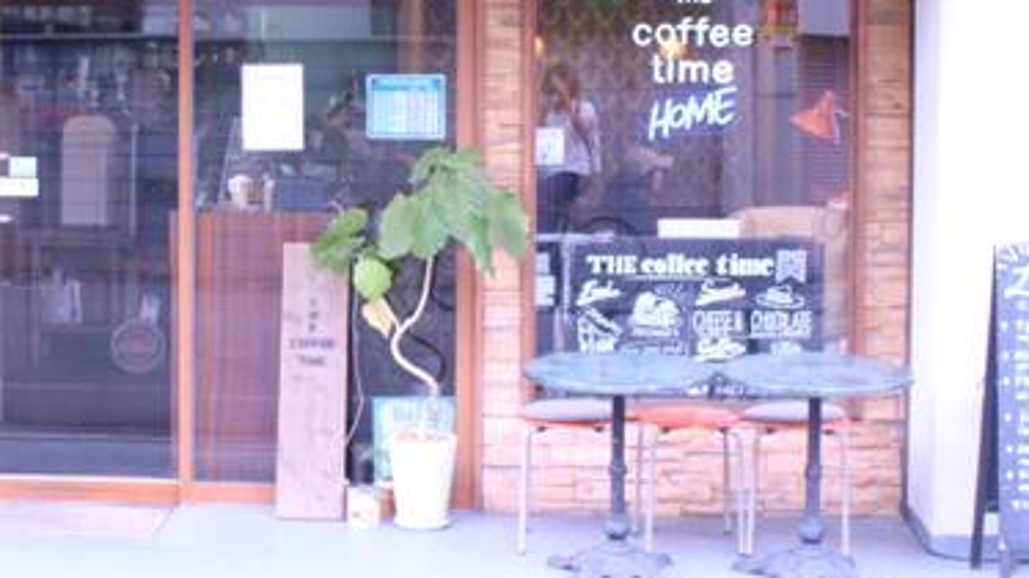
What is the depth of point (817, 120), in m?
5.83
